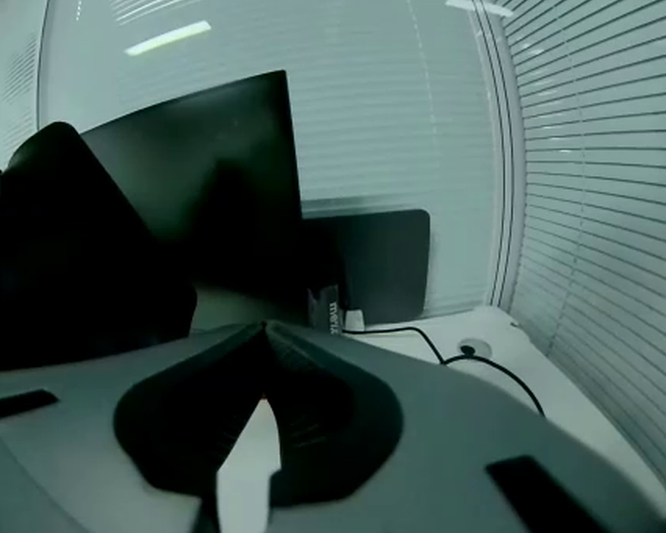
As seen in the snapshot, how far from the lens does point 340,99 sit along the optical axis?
14.65 inches

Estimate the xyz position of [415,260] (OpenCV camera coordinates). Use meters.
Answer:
(0.149, -0.009, 0.441)

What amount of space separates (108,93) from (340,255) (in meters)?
0.646

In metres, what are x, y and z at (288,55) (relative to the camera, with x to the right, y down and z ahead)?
(-0.061, -0.390, 0.326)

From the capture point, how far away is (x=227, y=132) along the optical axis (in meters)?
0.204

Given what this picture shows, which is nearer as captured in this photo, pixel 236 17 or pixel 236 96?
pixel 236 96

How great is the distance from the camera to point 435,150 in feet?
1.405

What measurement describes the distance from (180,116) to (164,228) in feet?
0.461

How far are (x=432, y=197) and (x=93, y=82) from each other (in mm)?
846

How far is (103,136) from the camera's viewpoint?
0.180m

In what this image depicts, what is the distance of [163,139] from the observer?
0.199 m

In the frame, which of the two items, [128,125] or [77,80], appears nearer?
[128,125]

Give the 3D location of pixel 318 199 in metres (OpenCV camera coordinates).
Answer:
(-0.025, -0.128, 0.441)

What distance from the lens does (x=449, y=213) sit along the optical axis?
18.87 inches

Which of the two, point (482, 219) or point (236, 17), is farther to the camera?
point (482, 219)

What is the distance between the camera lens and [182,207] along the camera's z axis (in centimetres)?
23.0

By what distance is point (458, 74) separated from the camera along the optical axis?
0.374 metres

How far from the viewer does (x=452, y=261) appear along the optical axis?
521 millimetres

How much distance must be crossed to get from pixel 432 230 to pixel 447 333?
21.4cm

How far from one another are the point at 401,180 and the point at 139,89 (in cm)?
59.5

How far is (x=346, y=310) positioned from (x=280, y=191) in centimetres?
29.0
